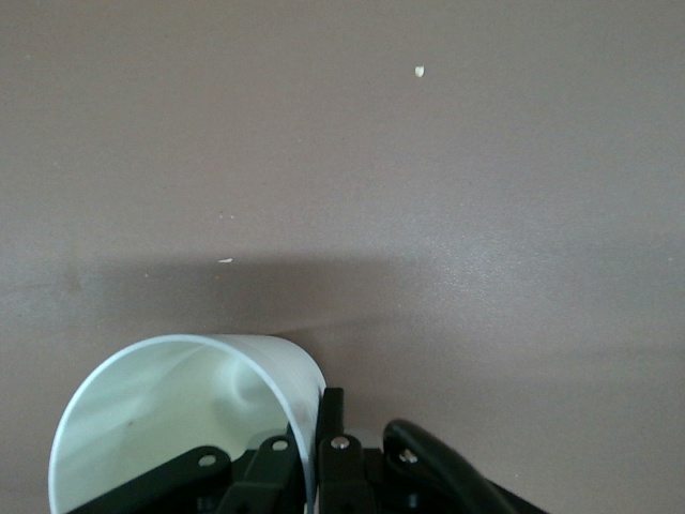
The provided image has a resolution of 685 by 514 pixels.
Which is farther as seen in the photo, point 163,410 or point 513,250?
point 513,250

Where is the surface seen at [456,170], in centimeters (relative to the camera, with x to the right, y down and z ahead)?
(5.0, -4.0, 18.7)

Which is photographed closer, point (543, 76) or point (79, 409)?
point (79, 409)

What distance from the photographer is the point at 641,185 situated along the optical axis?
0.183 m

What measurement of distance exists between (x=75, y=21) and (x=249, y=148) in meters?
0.108

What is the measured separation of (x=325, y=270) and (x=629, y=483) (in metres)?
0.161

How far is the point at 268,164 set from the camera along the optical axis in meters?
0.191

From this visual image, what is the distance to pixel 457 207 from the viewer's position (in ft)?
0.611

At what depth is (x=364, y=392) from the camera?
18.4 cm

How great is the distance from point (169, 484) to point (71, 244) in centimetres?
14.2

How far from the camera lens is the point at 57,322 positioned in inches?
7.56

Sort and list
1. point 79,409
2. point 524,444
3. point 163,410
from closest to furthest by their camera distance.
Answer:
point 79,409, point 163,410, point 524,444

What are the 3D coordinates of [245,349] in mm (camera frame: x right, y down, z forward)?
(-28, 25, 115)

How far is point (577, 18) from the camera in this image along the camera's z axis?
18.8 centimetres

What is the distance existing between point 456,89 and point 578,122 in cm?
5.7

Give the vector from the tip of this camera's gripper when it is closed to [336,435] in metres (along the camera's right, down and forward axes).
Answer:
(0.008, -0.008, -0.042)

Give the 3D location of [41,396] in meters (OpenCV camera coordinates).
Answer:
(-0.141, 0.064, 0.190)

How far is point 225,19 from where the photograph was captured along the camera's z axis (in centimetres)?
19.6

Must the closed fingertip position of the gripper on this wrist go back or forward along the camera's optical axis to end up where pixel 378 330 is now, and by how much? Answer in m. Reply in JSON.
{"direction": "forward", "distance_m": 0.021}

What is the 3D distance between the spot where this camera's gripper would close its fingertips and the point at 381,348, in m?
0.039

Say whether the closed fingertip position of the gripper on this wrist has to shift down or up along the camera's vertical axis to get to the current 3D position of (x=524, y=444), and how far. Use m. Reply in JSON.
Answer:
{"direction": "down", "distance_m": 0.022}

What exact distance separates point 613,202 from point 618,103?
0.149ft

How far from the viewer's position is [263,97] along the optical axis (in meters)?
0.193

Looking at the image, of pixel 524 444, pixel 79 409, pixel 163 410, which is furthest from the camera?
pixel 524 444

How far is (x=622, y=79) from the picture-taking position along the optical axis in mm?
186

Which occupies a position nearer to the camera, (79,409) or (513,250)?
(79,409)

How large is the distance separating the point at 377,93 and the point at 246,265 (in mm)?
99
